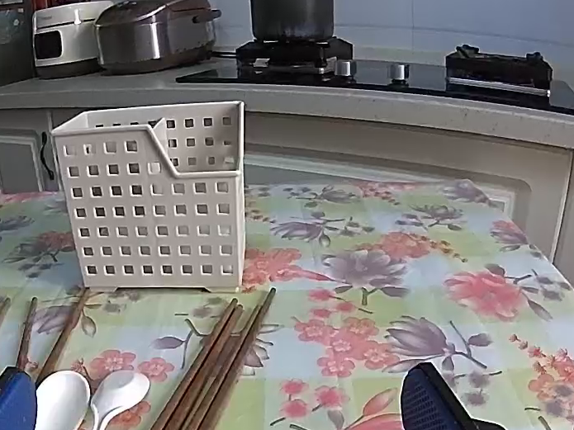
Need depth of the rice cooker at 62,27 from the camera.
A: 135.2 cm
B: 64.7 cm
C: 282.6 cm
Answer:
A
Need depth of the cream perforated utensil basket at 154,181 from the camera.
A: 127.7 cm
B: 21.9 cm
C: 39.5 cm
D: 71.0 cm
Answer:
C
Need depth of the white spoon at 122,389 from the camera.
A: 63.1 cm
B: 30.1 cm
Answer:
B
Need depth of the dark pot at 291,5 from the camera.
A: 99.6 cm
B: 202.9 cm
Answer:
A
Would the cream perforated utensil basket at 154,181 make it through a 20 cm-wide passage?
A: Yes
B: No
Answer:
A
